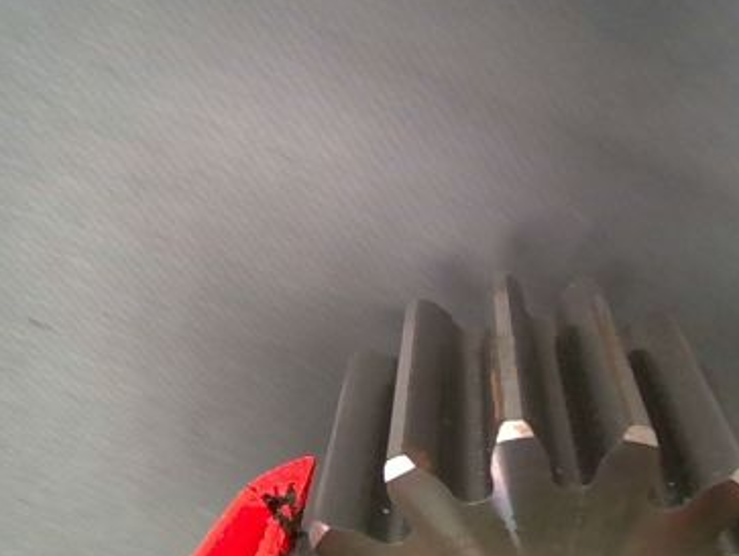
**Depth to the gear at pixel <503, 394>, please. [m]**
0.070m.

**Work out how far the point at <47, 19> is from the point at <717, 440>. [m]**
0.086m.

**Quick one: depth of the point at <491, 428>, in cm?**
7.0cm.

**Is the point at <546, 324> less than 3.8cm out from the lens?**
Nope.

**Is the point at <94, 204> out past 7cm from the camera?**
Yep.

